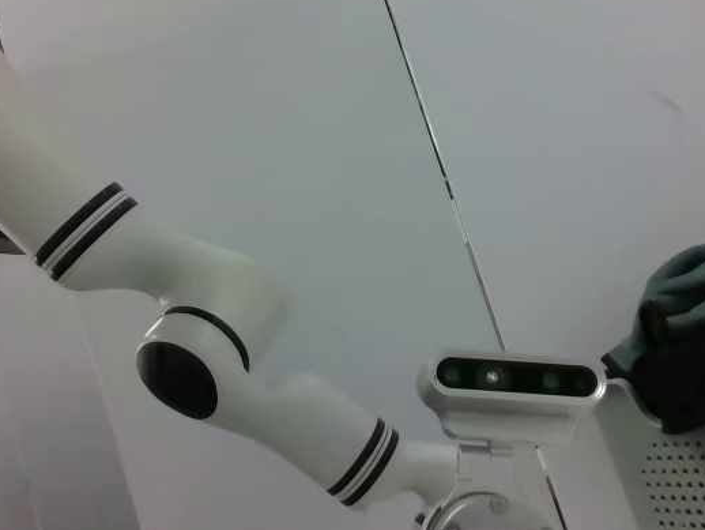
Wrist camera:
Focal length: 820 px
- closest to cam between point (82, 525) and point (140, 183)?
(1) point (140, 183)
(2) point (82, 525)
- 1
- Given point (87, 465) and point (82, 34), return the one closer to the camera.
(1) point (82, 34)
(2) point (87, 465)
- 1
- does point (315, 175) sit closer to the lens than point (8, 322) does
(1) No
(2) Yes
- 2
- How far does point (8, 322) sit from point (82, 34)?
(1) 129.8 centimetres
(2) 68.5 centimetres
(3) 36.1 centimetres
- 1
- How far into the scene is point (155, 423), counting from the camera?
(1) 8.5 centimetres
(2) 38.7 centimetres
(3) 18.1 centimetres
(4) 82.7 centimetres
- 4
- I'd like to know the distance between point (87, 465) and point (82, 525).
(1) 13.9 centimetres
(2) 114.7 centimetres
(3) 28.1 centimetres
(4) 56.8 centimetres
- 1
- Estimate the true distance between point (315, 175) and point (155, 423).
(1) 51.6 centimetres
(2) 29.5 centimetres
(3) 16.8 centimetres
(4) 9.6 centimetres
- 2
